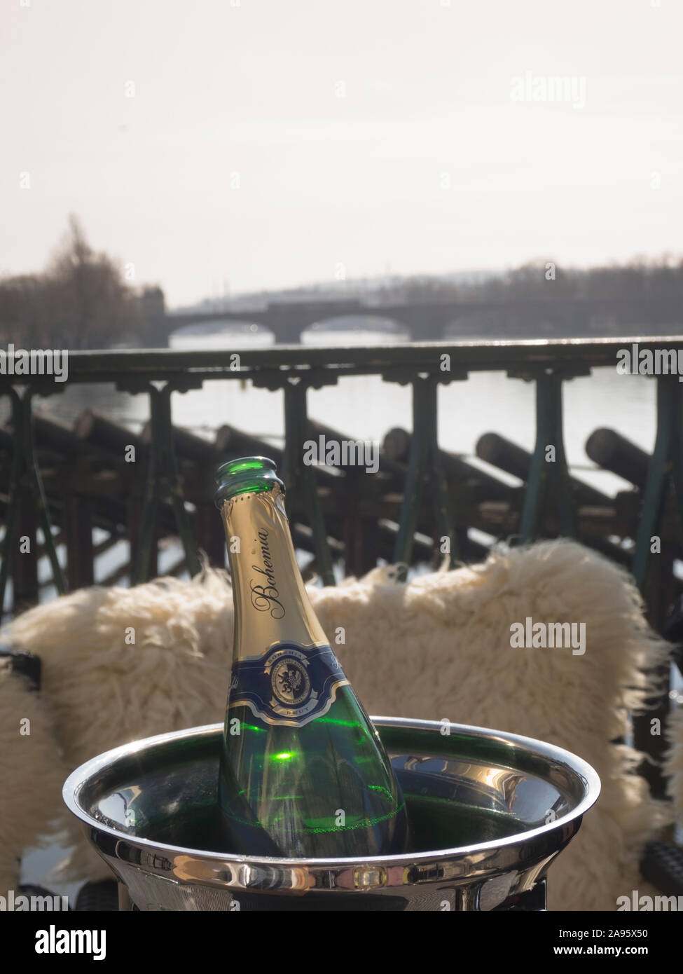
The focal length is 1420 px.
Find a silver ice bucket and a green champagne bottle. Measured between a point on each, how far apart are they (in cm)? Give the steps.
Silver ice bucket: pixel (445, 799), depth ≈ 66.2 cm
Green champagne bottle: pixel (292, 702), depth ≈ 64.4 cm
Gap in the image plane ≈ 8.6 cm
Depth gap = 66.2 - 64.4 = 1.8 cm
Distance = sqrt(gap in the image plane^2 + depth gap^2) = sqrt(8.6^2 + 1.8^2) = 8.8 cm
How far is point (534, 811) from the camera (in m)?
0.635
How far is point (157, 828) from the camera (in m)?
0.639
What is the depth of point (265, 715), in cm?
64.4
